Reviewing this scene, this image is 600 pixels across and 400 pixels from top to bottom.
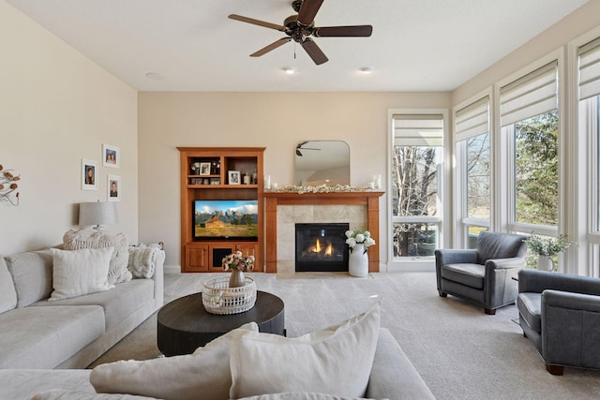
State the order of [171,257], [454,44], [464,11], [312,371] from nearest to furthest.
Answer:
1. [312,371]
2. [464,11]
3. [454,44]
4. [171,257]

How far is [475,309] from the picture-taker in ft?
11.8

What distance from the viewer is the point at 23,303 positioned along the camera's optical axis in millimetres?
2525

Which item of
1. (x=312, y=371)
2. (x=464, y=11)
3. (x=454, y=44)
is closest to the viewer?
(x=312, y=371)

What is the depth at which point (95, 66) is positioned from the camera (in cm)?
423

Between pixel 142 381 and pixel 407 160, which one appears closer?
pixel 142 381

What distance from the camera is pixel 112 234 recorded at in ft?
10.7

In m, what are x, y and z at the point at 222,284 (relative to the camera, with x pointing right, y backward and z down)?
(-0.67, -2.68, 0.73)

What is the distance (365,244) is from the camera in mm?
5125

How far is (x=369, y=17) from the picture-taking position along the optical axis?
3.15m

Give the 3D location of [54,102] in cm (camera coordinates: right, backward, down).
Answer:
(-276, -351, -110)

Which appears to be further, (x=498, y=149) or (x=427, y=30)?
(x=498, y=149)

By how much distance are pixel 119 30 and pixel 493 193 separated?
16.5 feet

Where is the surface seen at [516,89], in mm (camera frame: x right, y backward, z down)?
(2710, -3898, -1387)

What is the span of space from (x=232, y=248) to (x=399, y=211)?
3.01m

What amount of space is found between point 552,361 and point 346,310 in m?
1.87

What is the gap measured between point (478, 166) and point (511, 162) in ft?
2.39

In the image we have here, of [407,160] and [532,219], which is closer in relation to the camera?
[532,219]

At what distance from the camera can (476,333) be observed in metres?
2.97

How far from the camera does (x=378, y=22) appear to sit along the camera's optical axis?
128 inches

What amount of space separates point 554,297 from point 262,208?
13.4 ft

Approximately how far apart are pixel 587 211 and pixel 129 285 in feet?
14.9

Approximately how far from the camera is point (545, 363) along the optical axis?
7.91 ft
